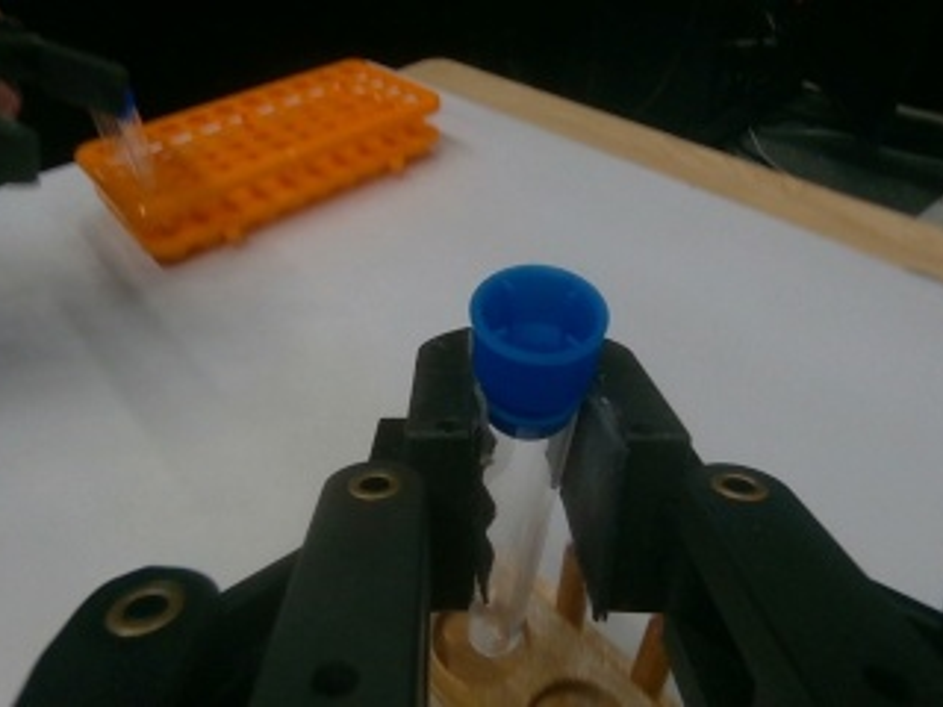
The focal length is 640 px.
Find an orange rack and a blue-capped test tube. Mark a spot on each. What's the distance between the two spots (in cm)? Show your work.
Orange rack: at (254, 154), depth ≈ 43.0 cm
Blue-capped test tube: at (537, 307), depth ≈ 8.1 cm
Offset across the image ≈ 19.4 cm
Depth offset = 43.0 − 8.1 = 34.9 cm
Total distance = √(offset across the image² + depth offset²) = √(19.4² + 34.9²) = 39.9 cm
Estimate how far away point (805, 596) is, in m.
0.054
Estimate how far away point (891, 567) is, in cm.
24.5
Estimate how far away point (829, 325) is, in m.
0.345
